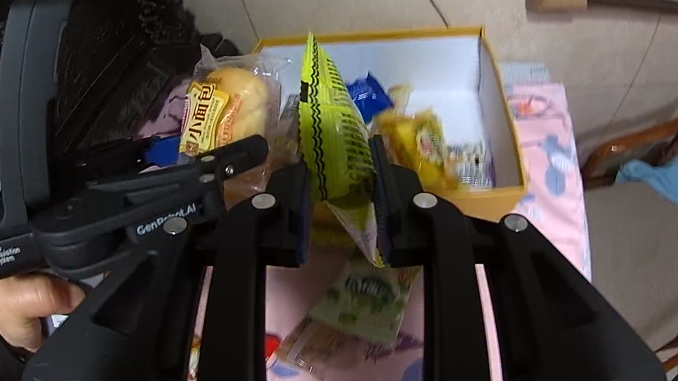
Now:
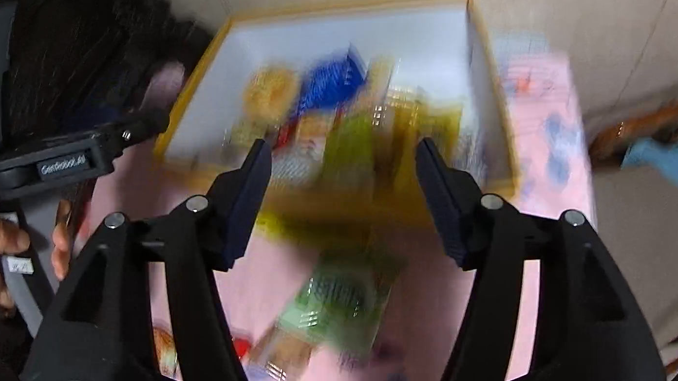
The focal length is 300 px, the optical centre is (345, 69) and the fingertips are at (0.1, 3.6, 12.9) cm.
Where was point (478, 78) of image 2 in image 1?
[487, 101]
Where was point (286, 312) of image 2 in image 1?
[318, 305]
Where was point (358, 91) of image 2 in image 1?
[381, 108]
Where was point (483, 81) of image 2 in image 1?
[492, 104]
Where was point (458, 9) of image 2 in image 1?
[472, 39]
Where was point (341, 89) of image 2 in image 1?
[366, 106]
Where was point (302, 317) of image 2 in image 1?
[333, 310]
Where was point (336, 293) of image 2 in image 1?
[364, 288]
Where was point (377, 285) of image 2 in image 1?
[400, 280]
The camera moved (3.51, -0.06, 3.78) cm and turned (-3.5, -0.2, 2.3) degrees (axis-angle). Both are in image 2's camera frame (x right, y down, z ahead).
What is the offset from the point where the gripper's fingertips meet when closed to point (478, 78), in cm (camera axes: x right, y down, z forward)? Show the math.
In image 1: (487, 101)
Lens distortion: too large to triangulate
Estimated depth ≈ 32.2 cm
Right of the camera ≈ 15.3 cm
Down from the camera ≈ 1.0 cm
From the fingertips = (right, down, depth) - fingertips = (15.3, 1.0, 32.2) - (0.1, 3.6, 12.9) = (15.2, -2.6, 19.3) cm
Between the fingers? no
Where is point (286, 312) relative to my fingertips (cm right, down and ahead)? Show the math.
In image 1: (318, 305)
Lens distortion: too large to triangulate
Estimated depth ≈ 19.6 cm
Right of the camera ≈ -5.2 cm
Down from the camera ≈ 21.5 cm
From the fingertips = (right, down, depth) - fingertips = (-5.2, 21.5, 19.6) - (0.1, 3.6, 12.9) = (-5.3, 17.9, 6.7) cm
Between the fingers? no
